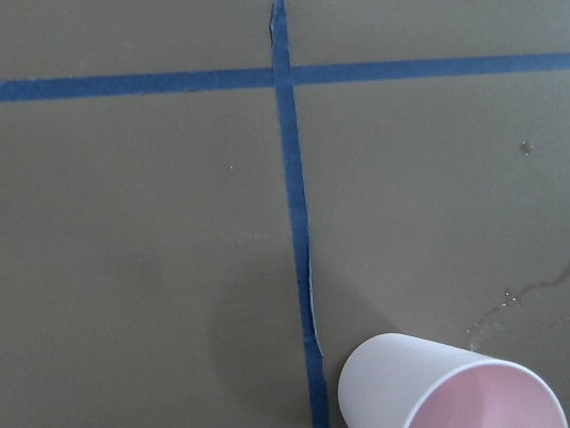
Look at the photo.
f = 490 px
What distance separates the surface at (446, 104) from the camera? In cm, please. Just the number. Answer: 27.9
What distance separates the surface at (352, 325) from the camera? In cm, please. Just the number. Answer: 26.5
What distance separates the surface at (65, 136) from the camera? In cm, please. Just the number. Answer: 22.8
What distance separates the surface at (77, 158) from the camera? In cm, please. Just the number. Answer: 22.9
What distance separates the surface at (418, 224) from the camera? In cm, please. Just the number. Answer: 27.5
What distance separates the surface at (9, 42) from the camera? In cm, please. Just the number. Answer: 22.1
